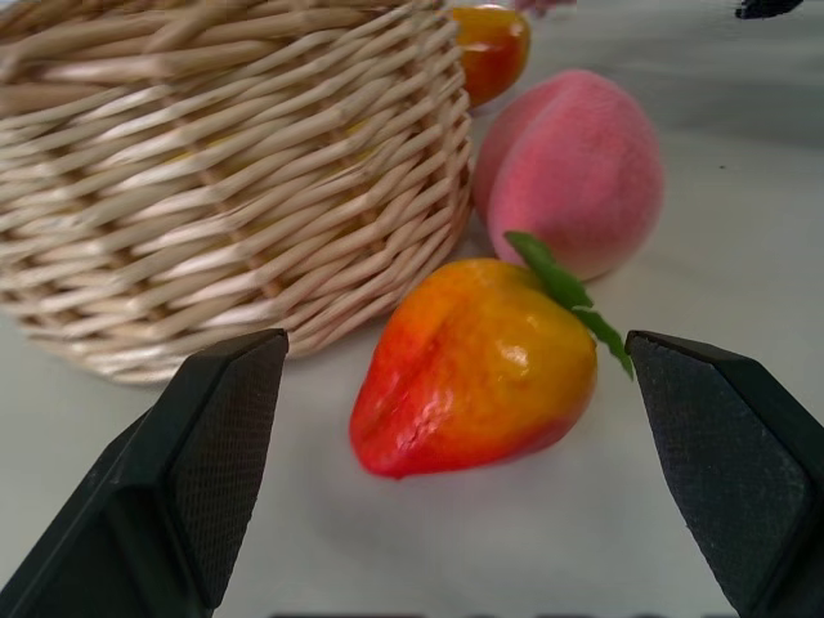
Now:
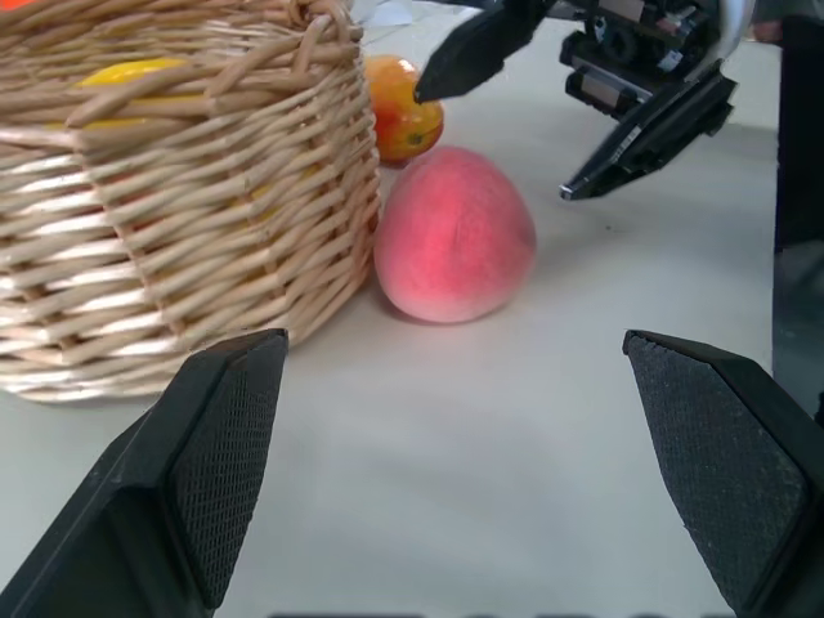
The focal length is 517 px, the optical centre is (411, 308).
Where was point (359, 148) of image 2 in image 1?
[449, 85]
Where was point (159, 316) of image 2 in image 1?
[251, 278]
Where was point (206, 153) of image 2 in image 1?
[296, 82]
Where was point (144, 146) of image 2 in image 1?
[230, 75]
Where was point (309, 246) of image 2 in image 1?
[406, 193]
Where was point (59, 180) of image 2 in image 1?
[141, 122]
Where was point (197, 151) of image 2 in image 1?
[286, 79]
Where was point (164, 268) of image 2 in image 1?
[255, 221]
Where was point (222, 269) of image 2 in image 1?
[316, 221]
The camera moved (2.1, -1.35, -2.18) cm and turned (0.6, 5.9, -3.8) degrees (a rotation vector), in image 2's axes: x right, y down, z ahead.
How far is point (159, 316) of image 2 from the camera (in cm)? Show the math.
In image 1: (251, 278)
Lens distortion: small
Corrected for the turn = (251, 278) rotated by (-0.6, -5.9, 3.8) degrees = (193, 270)
Shift in y = 270 − 316 = -46 px
Pixels from centre = 270 − 308 = -38 px
Depth = (focal length × move down − pixels from centre × move ahead) ÷ shift = (517 × (-1.35) − (-38) × (-2.18)) ÷ (-46) = (-697.95 − 82.84) ÷ (-46) = -780.79 ÷ (-46) = 17.0 cm
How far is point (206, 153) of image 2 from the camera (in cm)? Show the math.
In image 1: (296, 82)
Lens distortion: small
Corrected for the turn = (296, 82) rotated by (-0.6, -5.9, 3.8) degrees = (255, 73)
Shift in y = 73 − 153 = -80 px
Pixels from centre = 73 − 308 = -235 px
Depth = (focal length × move down − pixels from centre × move ahead) ÷ shift = (517 × (-1.35) − (-235) × (-2.18)) ÷ (-80) = (-697.95 − 512.3) ÷ (-80) = -1210.25 ÷ (-80) = 15.1 cm
